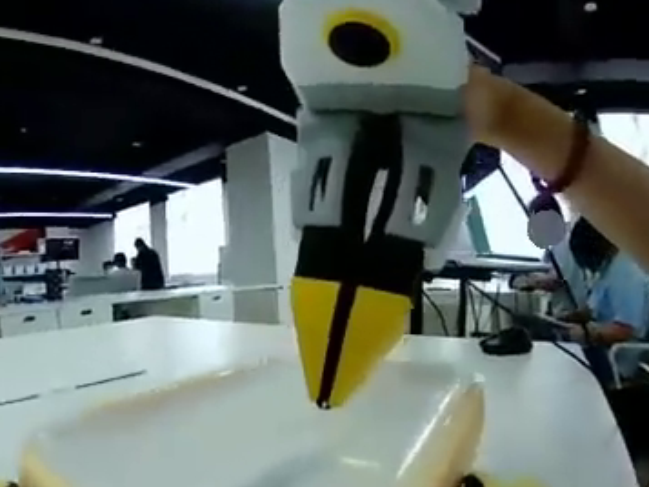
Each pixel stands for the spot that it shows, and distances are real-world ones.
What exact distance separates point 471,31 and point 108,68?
305.3 cm

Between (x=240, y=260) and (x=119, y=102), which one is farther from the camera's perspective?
(x=240, y=260)

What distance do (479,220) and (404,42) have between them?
1.470 metres

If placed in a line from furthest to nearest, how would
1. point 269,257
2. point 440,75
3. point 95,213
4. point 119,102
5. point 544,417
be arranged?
point 95,213, point 269,257, point 119,102, point 544,417, point 440,75

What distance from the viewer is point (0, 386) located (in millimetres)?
331

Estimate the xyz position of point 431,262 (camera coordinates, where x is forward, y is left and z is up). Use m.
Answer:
(0.146, -0.042, -0.006)

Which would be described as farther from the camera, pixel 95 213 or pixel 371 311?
pixel 95 213

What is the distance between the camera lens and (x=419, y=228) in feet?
0.473

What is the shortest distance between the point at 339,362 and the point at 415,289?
4.1 centimetres

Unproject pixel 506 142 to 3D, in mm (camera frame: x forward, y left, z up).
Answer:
(210, -112, 64)

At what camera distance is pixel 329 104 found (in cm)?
16.4

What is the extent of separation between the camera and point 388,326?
13.8 centimetres

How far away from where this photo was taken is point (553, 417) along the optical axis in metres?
0.270

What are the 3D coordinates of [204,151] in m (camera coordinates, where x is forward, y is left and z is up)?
(4.638, 1.467, 1.203)

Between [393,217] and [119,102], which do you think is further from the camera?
[119,102]

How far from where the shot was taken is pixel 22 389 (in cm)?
32.9

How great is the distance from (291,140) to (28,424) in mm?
4546

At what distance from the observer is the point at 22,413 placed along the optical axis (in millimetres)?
259

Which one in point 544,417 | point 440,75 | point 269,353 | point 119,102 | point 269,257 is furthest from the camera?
point 269,257

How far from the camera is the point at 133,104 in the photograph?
318.2cm

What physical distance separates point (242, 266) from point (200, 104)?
1867 mm

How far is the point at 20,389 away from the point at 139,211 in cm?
502.4

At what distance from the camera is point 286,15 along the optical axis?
0.124 meters
